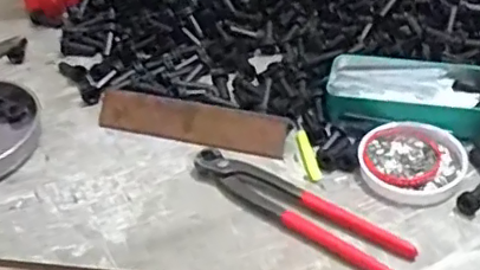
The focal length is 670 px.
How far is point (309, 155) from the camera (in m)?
0.591
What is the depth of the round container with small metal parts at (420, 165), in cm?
57.6
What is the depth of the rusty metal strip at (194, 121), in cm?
62.6
